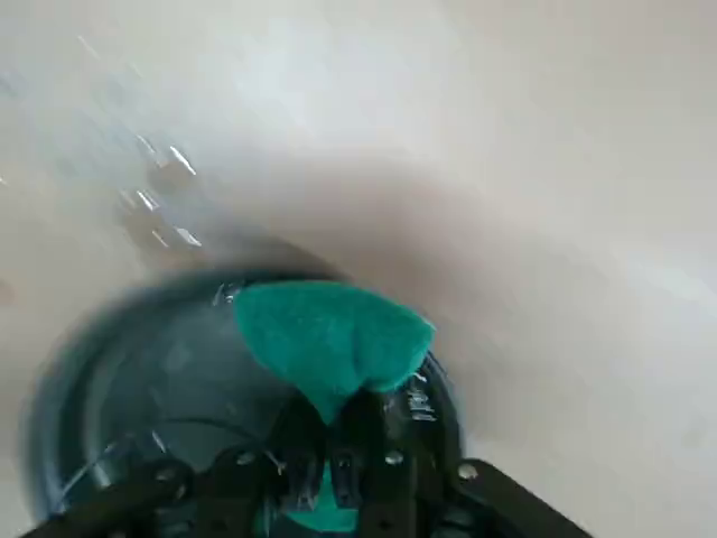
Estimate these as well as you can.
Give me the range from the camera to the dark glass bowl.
18 centimetres.
